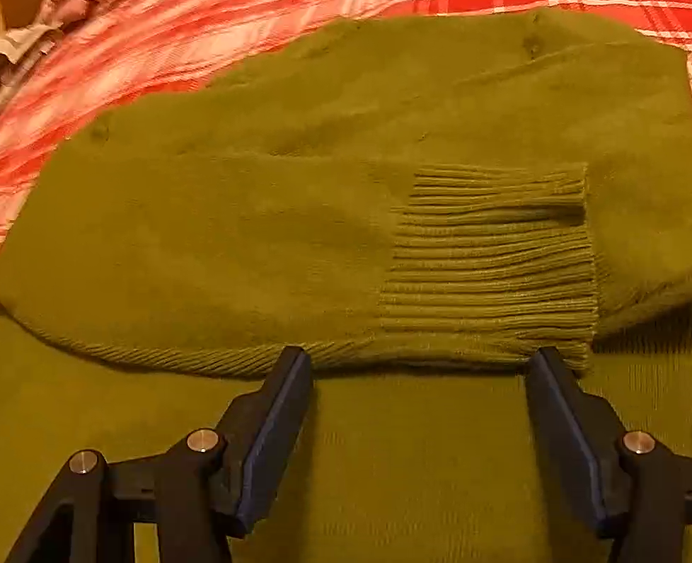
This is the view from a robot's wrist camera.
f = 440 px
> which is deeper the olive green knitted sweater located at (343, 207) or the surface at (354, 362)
I think the olive green knitted sweater located at (343, 207).
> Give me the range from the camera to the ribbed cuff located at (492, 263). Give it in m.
Depth: 0.124 metres.
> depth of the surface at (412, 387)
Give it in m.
The camera is 0.124 metres from the surface at (412, 387).
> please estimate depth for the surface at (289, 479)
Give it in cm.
12.2 centimetres.
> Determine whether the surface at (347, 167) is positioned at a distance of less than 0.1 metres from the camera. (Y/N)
N
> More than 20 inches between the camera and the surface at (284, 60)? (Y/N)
N
